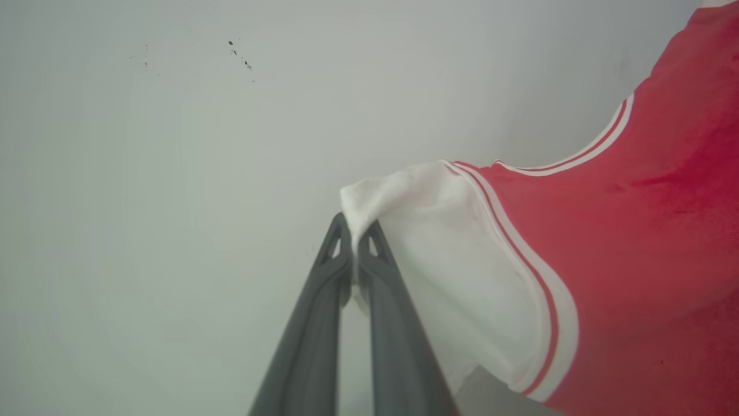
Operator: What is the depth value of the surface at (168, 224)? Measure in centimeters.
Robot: approx. 34.0 centimeters
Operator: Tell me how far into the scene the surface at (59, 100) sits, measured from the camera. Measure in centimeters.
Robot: approx. 27.1 centimeters
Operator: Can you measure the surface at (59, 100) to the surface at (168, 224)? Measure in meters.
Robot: approx. 0.168 meters
